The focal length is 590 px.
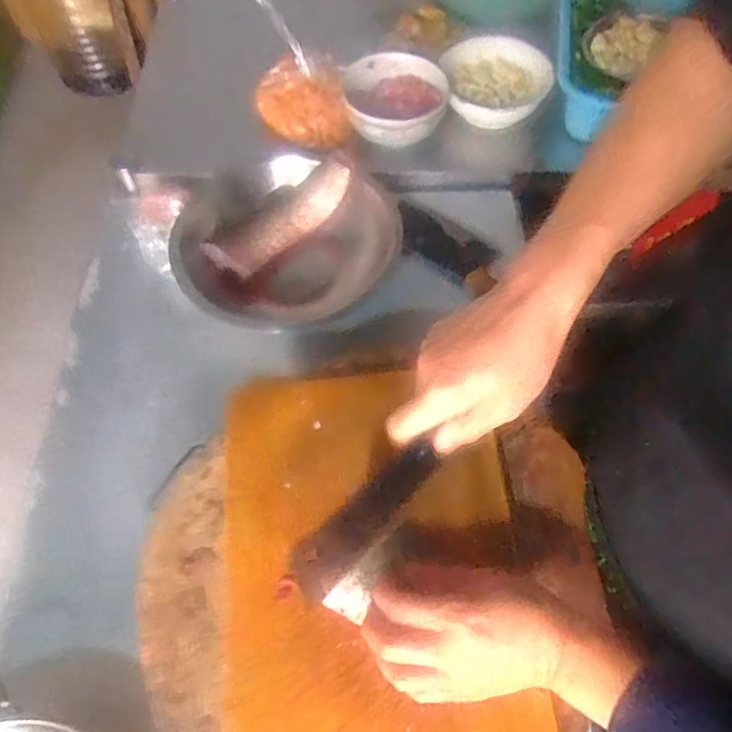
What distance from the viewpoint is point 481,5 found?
1.05m

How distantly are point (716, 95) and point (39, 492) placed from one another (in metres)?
0.71

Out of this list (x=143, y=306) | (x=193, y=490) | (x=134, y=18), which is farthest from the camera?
(x=134, y=18)

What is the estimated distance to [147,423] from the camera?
0.72m

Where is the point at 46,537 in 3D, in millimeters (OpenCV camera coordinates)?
(-337, 182, 637)

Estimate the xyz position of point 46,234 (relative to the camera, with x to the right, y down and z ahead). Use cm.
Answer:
(-92.8, -38.0, 180.0)

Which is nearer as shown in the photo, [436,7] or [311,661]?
[311,661]

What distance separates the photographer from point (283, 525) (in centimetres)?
51.9

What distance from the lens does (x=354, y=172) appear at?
2.600ft

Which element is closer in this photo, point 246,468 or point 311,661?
point 311,661

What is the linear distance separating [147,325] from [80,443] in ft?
0.52

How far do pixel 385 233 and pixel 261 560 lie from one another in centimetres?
48.5

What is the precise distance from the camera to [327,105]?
835mm

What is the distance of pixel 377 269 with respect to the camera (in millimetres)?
817

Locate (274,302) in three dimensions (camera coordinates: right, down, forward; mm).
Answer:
(-119, -82, 787)

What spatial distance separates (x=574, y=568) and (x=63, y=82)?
5.434 ft

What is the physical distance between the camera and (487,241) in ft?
2.77

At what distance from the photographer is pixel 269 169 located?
778 mm

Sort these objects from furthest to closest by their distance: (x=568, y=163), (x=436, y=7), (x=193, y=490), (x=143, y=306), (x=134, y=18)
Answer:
(x=134, y=18) > (x=436, y=7) > (x=568, y=163) > (x=143, y=306) > (x=193, y=490)

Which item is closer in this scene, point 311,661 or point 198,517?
point 311,661

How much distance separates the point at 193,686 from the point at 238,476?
6.78 inches

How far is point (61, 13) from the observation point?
1.53 meters

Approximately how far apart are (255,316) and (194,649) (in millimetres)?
420
